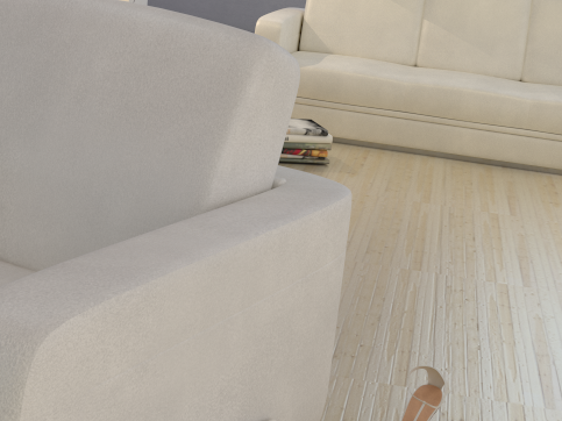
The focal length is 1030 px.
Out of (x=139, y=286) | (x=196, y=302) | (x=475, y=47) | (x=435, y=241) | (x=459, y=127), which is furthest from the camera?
(x=475, y=47)

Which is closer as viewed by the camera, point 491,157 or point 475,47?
point 491,157

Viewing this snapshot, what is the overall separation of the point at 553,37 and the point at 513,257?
2.21m

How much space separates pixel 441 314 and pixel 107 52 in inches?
58.1

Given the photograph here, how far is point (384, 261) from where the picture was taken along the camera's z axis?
3393mm

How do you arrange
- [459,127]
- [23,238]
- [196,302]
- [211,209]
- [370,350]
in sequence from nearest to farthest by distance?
[196,302] < [211,209] < [23,238] < [370,350] < [459,127]

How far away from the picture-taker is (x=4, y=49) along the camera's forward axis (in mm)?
1952

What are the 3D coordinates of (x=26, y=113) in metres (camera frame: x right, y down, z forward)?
(-0.45, -0.17, 1.89)

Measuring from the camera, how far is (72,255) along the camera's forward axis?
182cm

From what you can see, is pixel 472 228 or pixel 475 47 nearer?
pixel 472 228

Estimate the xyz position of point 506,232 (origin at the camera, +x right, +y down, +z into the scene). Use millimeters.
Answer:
(862, 84, 3893)

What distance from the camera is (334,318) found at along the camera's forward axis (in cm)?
193

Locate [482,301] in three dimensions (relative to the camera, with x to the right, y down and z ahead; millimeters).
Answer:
(610, 278, 3104)

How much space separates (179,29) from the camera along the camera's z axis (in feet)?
5.93

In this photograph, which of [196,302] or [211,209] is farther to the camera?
[211,209]

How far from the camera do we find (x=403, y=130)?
16.6ft

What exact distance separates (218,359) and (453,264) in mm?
2004

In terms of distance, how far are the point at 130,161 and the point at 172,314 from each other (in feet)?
1.48

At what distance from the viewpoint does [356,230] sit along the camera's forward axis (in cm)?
370

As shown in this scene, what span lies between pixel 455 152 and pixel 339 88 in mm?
657

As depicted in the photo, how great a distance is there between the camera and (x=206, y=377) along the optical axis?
1.52 meters

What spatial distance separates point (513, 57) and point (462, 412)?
3.42 metres

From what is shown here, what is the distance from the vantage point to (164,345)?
4.61 ft
